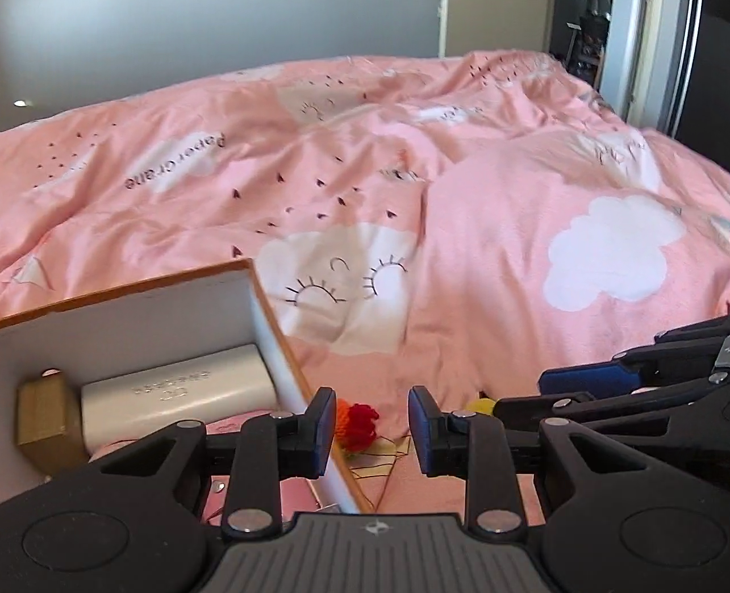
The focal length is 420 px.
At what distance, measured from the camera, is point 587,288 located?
0.32 meters

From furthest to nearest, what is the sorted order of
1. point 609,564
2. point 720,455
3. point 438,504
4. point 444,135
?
point 444,135
point 438,504
point 720,455
point 609,564

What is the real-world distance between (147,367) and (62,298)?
18.9 cm

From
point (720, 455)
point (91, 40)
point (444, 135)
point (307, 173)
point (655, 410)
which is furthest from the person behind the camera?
point (91, 40)

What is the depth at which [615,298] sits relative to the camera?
0.996ft

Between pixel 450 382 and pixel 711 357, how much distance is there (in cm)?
23.9

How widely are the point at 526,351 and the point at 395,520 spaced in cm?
31.3

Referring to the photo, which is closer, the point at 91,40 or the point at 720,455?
the point at 720,455

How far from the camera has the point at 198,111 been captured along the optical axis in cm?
62.6

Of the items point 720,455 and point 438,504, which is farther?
point 438,504

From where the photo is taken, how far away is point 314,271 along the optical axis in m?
0.42

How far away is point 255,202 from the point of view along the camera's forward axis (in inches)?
20.79

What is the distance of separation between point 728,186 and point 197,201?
90.6 centimetres

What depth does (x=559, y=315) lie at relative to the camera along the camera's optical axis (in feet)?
1.10

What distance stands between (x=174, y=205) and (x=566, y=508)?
58.2 centimetres

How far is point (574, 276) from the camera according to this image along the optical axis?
0.34 metres

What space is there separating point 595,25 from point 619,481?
4.94 m

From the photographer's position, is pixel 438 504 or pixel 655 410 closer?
pixel 655 410

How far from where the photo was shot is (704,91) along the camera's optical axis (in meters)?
1.26

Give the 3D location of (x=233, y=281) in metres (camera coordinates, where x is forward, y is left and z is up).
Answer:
(0.292, 0.094, 0.011)

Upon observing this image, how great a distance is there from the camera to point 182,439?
0.09 metres

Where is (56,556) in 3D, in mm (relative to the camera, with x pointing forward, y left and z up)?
(42, 47, -39)

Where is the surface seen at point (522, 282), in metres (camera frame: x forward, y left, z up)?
(0.374, -0.145, 0.013)
